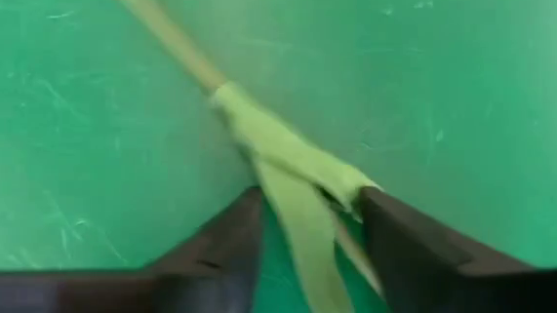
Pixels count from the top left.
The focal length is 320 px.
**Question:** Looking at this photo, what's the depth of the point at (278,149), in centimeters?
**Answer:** ~10 cm

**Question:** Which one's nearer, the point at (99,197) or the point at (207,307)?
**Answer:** The point at (207,307)

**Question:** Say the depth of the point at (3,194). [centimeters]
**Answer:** ~10 cm

